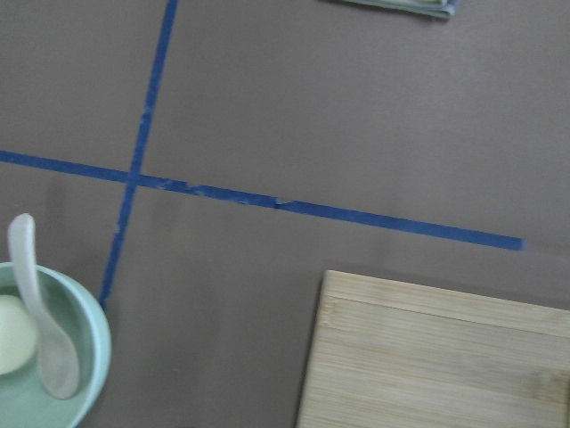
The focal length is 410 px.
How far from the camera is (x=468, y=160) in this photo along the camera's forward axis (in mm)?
335

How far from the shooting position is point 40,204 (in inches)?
14.16

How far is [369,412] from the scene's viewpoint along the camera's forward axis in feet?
0.99

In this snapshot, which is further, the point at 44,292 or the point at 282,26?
the point at 282,26

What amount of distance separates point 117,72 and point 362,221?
25.3 centimetres

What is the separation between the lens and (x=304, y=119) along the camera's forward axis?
350 millimetres

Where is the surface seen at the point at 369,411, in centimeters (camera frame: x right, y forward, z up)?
(6.1, 30.2, -14.6)

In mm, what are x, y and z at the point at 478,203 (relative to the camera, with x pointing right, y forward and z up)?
(155, 331, 7)

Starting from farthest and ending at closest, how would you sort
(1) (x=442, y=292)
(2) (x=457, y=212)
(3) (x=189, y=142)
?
(3) (x=189, y=142) > (2) (x=457, y=212) > (1) (x=442, y=292)

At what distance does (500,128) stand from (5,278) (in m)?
0.41

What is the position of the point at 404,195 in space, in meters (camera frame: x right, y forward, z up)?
(0.097, 0.336, 0.014)

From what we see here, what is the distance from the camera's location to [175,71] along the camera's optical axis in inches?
14.33

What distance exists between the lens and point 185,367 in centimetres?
33.4

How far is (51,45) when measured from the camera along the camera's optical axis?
1.238 ft

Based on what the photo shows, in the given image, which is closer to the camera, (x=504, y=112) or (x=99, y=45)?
(x=504, y=112)

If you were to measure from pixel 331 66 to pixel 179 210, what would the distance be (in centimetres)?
17.9

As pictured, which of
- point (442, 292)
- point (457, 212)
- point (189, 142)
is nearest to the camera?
point (442, 292)

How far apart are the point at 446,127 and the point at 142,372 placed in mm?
321

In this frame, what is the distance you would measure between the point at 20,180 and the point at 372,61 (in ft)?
1.07

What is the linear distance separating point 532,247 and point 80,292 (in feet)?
1.12

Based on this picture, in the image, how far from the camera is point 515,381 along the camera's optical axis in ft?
0.97

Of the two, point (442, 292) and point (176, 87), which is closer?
point (442, 292)

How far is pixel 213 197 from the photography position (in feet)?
1.14
